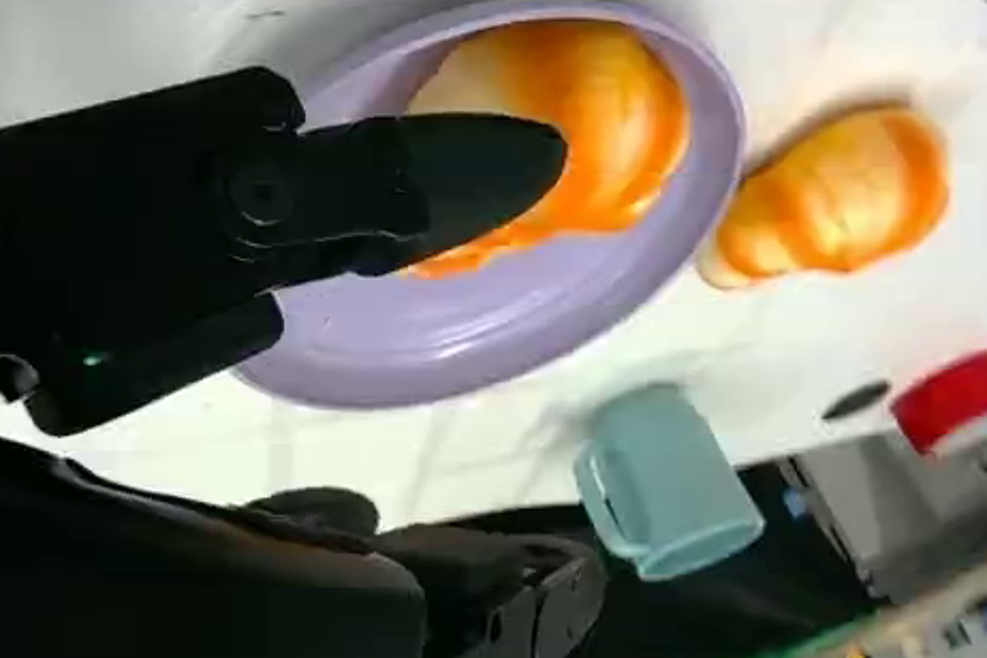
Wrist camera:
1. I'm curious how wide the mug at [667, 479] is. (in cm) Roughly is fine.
approximately 9 cm
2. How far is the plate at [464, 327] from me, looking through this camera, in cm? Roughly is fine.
approximately 36 cm
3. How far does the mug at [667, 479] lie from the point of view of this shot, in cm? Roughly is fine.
approximately 46 cm
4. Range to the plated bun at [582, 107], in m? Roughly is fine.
approximately 0.23 m
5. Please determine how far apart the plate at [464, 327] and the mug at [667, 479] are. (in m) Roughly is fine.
approximately 0.17 m
